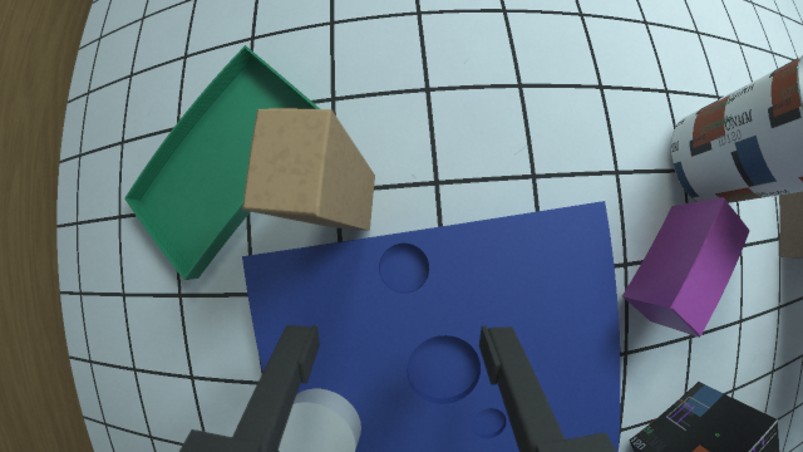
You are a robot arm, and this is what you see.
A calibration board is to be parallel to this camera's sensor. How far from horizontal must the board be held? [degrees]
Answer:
about 4°
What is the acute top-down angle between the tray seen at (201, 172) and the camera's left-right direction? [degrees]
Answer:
about 47°
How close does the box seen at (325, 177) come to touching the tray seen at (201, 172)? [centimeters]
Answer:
about 2.4 cm
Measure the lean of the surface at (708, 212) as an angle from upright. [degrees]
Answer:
about 0°
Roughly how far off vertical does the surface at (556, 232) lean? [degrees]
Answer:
about 90°
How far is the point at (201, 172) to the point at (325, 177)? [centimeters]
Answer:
about 15.7 cm
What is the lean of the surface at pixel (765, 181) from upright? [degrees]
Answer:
about 0°
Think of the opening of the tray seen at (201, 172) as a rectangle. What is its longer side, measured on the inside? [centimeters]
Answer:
about 12.9 cm
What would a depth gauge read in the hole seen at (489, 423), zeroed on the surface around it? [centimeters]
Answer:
about 0.5 cm
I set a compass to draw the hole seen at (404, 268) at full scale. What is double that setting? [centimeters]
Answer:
about 2.7 cm
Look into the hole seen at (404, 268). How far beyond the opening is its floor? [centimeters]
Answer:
about 0.7 cm
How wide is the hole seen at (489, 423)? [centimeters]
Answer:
about 2.1 cm
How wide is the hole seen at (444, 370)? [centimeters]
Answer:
about 4.2 cm
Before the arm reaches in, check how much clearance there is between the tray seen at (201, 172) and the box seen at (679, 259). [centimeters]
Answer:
about 21.0 cm
